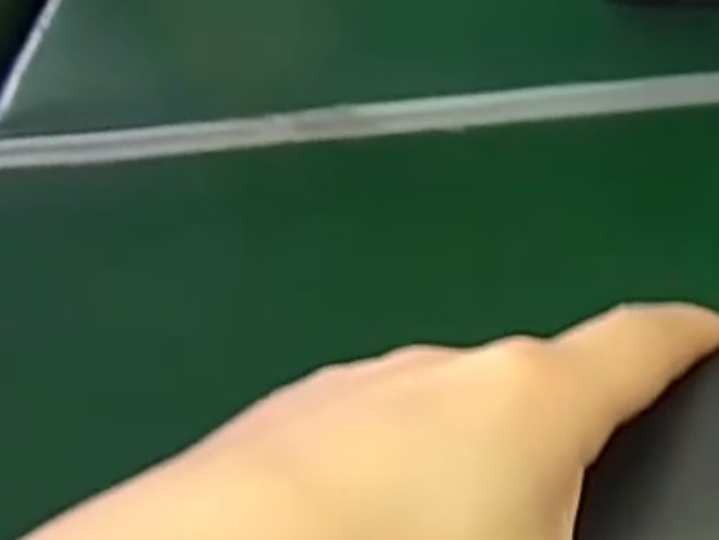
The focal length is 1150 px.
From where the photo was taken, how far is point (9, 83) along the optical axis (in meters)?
1.113

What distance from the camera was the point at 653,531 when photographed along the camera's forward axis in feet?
0.798

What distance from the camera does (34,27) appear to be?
46.19 inches

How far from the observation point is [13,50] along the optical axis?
1175mm

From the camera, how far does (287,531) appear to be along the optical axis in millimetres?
173

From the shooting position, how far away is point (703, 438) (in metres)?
0.250

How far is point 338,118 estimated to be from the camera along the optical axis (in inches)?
37.18

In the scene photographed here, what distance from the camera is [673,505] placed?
24.5 cm

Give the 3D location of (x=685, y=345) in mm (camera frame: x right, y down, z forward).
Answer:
(70, 17, 243)

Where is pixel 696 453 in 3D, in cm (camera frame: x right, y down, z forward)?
(7.3, 4.0, 24.9)

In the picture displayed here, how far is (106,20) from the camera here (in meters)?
1.317
